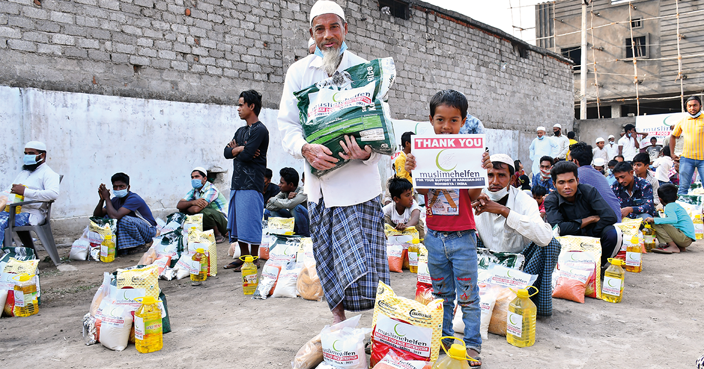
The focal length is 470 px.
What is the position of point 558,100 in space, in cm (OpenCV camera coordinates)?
(771, -315, 1748)

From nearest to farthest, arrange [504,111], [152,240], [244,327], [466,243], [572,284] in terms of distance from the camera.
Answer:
[466,243]
[244,327]
[572,284]
[152,240]
[504,111]

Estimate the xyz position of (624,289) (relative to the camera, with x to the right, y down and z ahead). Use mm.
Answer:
(2394, 920, 4109)

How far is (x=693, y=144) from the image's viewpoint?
7.07 m

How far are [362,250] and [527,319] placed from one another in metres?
1.12

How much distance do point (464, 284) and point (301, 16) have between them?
8205 mm

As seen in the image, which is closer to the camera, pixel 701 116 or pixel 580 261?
pixel 580 261

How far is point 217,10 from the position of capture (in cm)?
820

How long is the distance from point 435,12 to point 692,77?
53.7 ft

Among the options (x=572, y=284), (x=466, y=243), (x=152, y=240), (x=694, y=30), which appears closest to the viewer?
(x=466, y=243)

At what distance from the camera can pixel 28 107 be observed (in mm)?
6219

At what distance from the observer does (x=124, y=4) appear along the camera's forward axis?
714 cm

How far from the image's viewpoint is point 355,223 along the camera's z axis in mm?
2459

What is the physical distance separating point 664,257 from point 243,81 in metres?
7.01

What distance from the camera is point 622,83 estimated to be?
2298 cm

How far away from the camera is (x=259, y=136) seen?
4.63 meters

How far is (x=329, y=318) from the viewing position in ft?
10.7

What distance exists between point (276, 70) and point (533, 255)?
6965mm

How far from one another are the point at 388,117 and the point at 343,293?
95 cm

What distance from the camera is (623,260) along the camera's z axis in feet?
15.4

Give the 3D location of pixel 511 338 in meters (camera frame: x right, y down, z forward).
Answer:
(0.96, 0.93, 2.82)

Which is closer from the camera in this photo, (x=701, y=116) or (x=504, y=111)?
(x=701, y=116)
